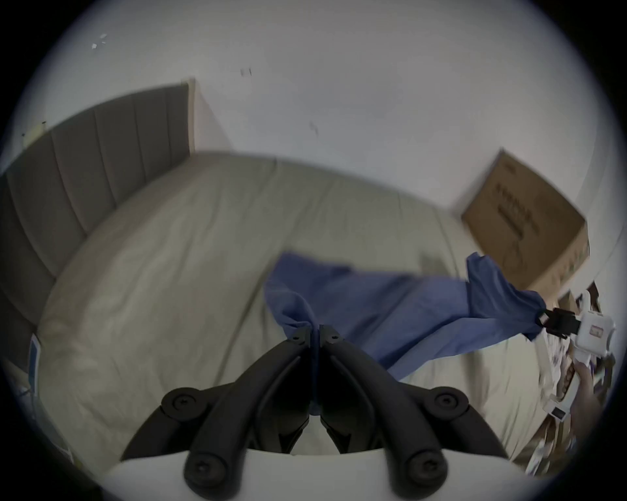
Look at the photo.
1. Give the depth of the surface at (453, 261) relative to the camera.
19.3in
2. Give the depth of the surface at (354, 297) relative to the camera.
11.4in
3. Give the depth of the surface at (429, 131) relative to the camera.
23.6in
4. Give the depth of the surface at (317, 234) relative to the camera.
16.8in
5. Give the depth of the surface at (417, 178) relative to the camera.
30.6in
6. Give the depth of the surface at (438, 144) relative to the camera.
25.0in
